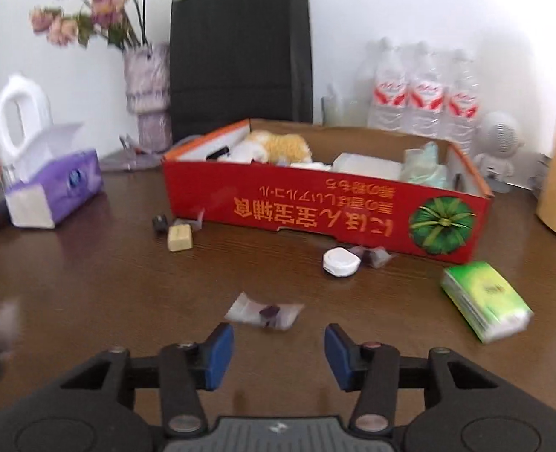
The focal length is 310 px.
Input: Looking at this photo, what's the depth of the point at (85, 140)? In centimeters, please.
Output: 86.6 cm
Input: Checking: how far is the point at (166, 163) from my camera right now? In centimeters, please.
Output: 32.5 cm
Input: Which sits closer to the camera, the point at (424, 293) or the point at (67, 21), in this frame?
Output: The point at (424, 293)
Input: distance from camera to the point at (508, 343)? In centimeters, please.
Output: 17.7 cm
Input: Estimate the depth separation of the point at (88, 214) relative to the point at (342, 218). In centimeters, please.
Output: 10.2 cm
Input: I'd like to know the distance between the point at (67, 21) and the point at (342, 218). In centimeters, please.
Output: 67.0 cm
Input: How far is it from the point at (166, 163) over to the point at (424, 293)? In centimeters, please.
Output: 28.3 cm
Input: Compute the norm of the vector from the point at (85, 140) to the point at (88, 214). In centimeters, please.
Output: 65.1 cm
